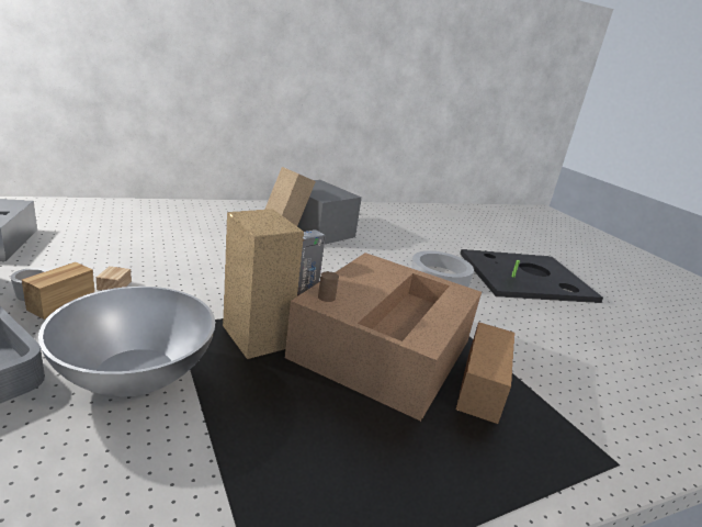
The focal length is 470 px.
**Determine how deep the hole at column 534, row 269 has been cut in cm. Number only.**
0.8

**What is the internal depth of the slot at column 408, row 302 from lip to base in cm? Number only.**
2.9

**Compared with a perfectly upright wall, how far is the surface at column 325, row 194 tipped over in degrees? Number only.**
90

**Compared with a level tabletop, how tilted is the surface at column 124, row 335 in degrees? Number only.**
45

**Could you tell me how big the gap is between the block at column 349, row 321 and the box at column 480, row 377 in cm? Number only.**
0.9

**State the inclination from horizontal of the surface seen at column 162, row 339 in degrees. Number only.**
43

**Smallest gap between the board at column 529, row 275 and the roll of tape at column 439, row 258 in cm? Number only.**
2.3

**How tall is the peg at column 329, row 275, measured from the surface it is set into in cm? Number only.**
2.6

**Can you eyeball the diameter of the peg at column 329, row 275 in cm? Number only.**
1.9

